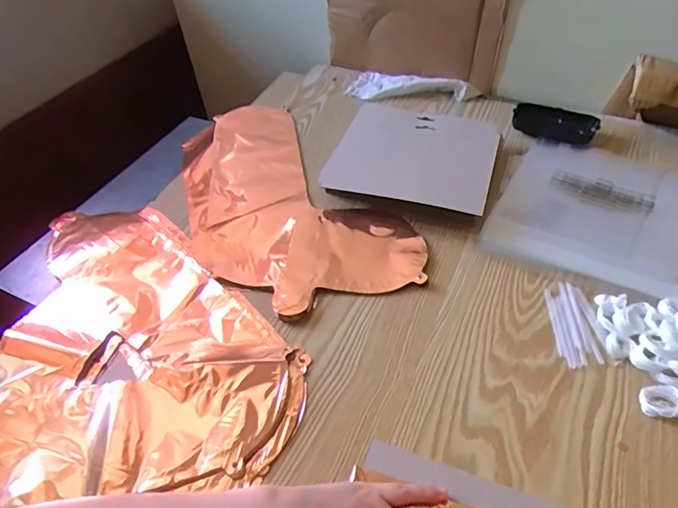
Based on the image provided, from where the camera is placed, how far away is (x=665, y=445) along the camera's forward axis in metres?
0.383

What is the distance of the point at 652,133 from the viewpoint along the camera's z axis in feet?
2.220

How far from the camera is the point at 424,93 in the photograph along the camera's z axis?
791mm

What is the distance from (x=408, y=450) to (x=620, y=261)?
31.7cm

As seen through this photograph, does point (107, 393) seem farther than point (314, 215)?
No

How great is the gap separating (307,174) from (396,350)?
30.1cm

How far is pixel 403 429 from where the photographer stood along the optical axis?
0.402 m

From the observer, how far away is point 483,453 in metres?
0.384

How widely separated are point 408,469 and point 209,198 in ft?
1.339

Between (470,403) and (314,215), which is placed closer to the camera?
(470,403)

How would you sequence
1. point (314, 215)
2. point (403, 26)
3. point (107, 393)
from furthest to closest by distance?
point (403, 26) > point (314, 215) > point (107, 393)

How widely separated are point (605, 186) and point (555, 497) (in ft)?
1.289

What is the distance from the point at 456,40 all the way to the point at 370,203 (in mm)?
347

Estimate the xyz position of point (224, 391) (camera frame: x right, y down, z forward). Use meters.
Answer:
(-0.103, 0.124, 0.422)

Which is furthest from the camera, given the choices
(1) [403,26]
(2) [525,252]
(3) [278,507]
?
(1) [403,26]

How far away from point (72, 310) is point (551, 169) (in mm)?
616

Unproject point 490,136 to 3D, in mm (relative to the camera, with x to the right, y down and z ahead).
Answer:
(200, -155, 632)

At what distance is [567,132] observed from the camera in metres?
0.678

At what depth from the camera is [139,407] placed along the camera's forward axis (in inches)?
16.67

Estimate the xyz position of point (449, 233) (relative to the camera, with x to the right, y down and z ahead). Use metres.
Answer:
(0.130, -0.024, 0.563)

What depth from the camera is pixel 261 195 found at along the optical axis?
61.6cm

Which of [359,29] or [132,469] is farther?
[359,29]

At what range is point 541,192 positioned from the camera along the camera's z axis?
59.2 centimetres
